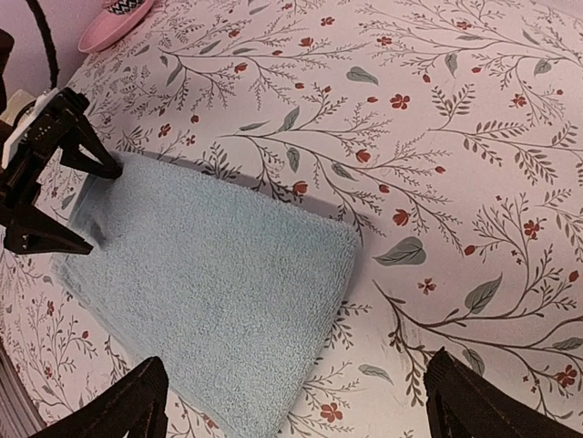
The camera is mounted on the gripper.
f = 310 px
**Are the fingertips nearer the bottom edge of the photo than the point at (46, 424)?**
no

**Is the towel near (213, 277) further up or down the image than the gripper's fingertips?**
up

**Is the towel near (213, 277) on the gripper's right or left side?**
left

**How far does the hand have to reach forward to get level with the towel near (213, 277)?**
around 11.6 centimeters

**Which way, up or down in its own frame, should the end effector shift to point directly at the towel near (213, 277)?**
down

